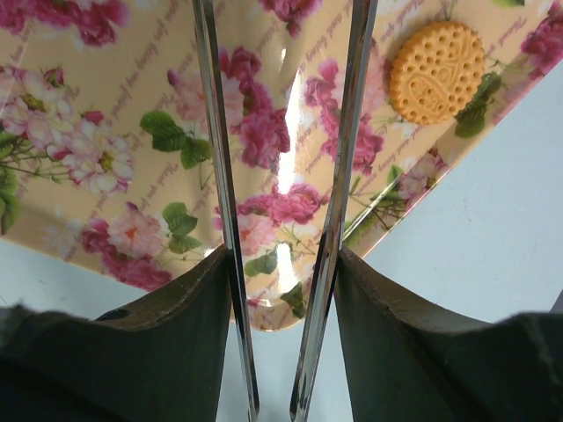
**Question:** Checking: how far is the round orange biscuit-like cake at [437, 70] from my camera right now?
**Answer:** about 0.163 m

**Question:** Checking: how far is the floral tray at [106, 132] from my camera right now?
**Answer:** about 0.164 m

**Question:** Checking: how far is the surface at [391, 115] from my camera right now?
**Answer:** about 0.184 m

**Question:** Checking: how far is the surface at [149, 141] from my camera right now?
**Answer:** about 0.170 m

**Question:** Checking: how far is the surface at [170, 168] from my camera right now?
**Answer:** about 0.179 m

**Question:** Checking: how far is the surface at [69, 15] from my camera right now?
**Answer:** about 0.138 m

